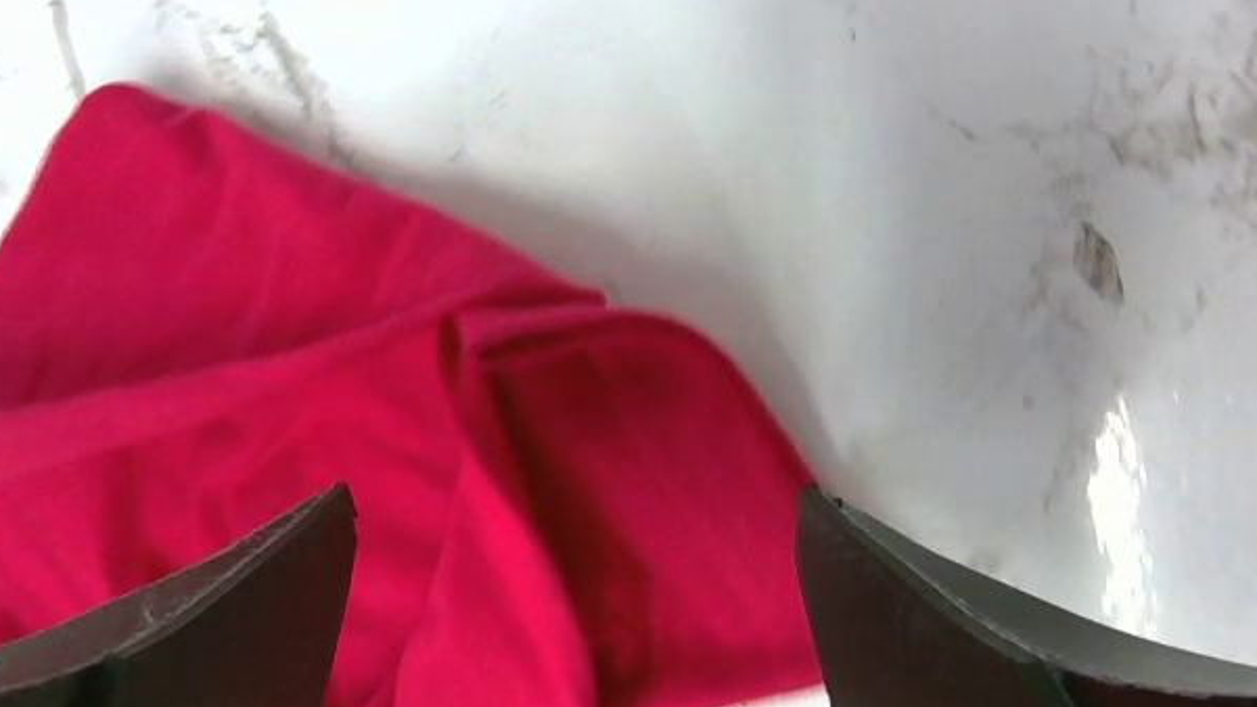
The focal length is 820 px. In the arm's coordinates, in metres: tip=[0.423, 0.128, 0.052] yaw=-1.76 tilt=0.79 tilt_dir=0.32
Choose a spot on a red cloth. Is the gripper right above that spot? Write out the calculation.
Red cloth: pixel (208, 331)
Going straight down, the gripper lands at: (631, 472)
Offset right in the picture ~ -0.114 m
Offset up in the picture ~ 0.026 m
Picture right, in the arm's axes = (cos(yaw), sin(yaw)) = (cos(-1.76), sin(-1.76)) = (-0.188, -0.982)
Picture up, in the arm's axes = (-sin(yaw), cos(yaw)) = (0.982, -0.188)
Move = offset right * picture right + offset up * picture up = -0.114 * (-0.188, -0.982) + 0.026 * (0.982, -0.188) = (0.047, 0.107) m
Target = tip + move = (0.423, 0.128) + (0.047, 0.107) = (0.470, 0.235) m
Distance to move = sqrt(0.047**2 + 0.107**2) = 0.117 m
Lined up (within 0.02 m)? 0.117 >= 0.02, so no
